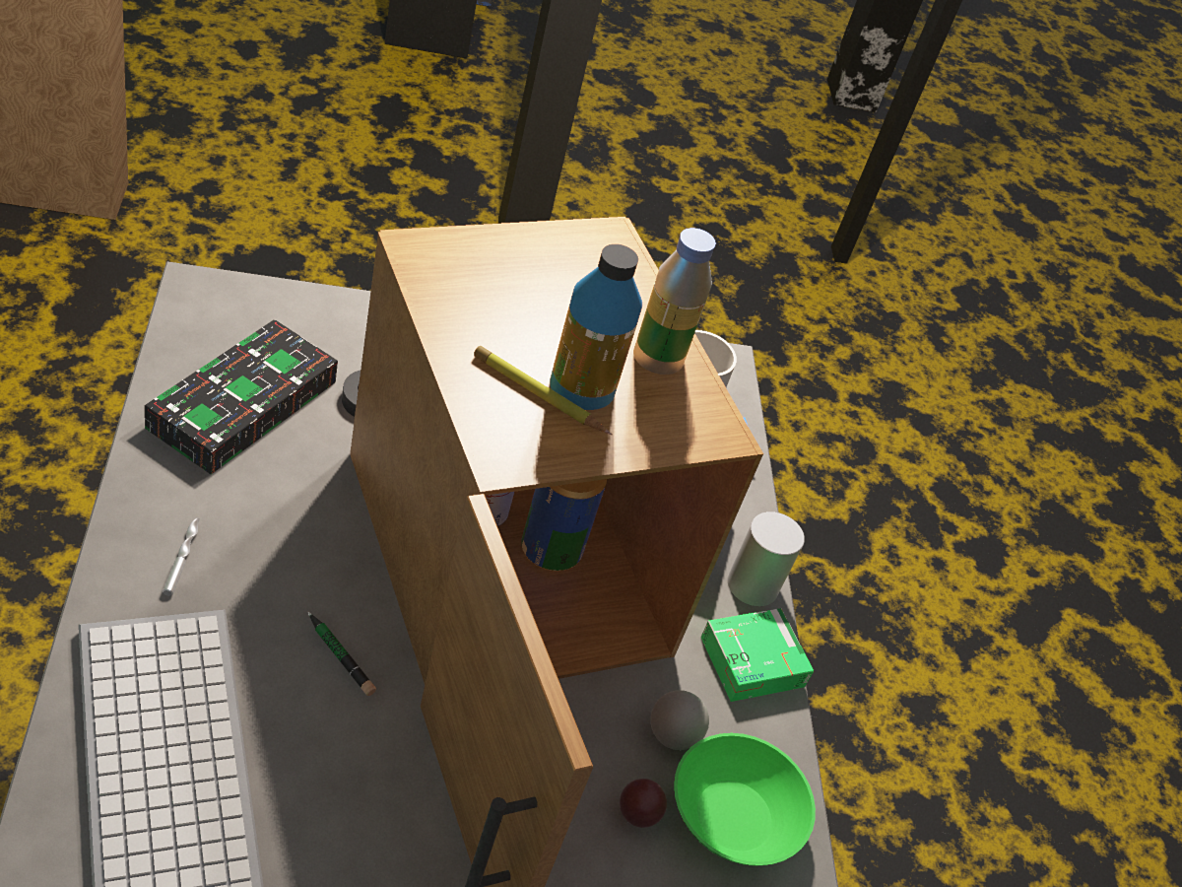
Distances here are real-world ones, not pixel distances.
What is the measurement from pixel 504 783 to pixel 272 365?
0.618 metres

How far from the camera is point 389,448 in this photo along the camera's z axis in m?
1.320

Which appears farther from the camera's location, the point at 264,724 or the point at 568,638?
the point at 568,638

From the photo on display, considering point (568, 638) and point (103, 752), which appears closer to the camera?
point (103, 752)

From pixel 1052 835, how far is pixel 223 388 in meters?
1.618

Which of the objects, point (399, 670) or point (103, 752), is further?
point (399, 670)

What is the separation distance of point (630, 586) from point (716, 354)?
33.3cm

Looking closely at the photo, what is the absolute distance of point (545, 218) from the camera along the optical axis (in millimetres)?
2974

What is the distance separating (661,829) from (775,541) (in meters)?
0.318

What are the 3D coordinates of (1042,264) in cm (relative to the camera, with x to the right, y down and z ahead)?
(115.3, -45.6, 351.8)

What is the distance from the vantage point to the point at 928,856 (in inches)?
88.14

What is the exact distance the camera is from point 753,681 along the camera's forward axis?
1346 millimetres

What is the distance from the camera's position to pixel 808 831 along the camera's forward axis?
1234 millimetres

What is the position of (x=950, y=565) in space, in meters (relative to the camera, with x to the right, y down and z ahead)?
(0.705, 0.239, 2.707)

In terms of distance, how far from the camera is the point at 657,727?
1283mm

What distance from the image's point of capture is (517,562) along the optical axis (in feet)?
4.653

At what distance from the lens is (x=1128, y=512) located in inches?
115.20
